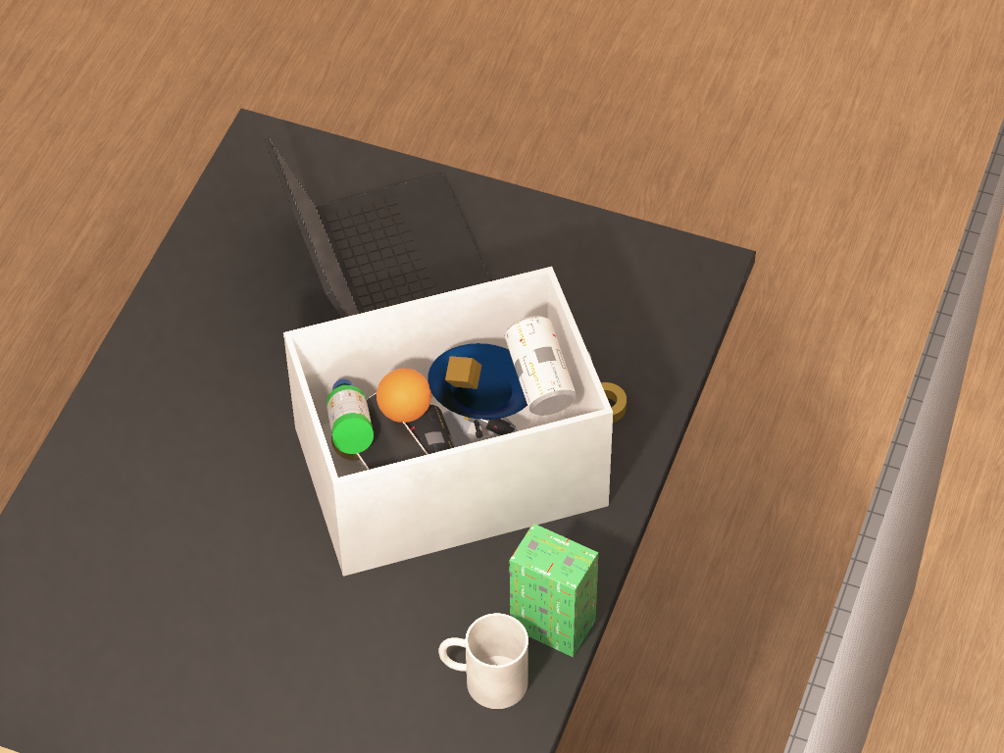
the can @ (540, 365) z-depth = 3.4 meters
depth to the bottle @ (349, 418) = 3.4 meters
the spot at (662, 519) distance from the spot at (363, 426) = 1.2 meters
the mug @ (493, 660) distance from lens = 3.3 meters
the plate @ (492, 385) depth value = 3.4 meters
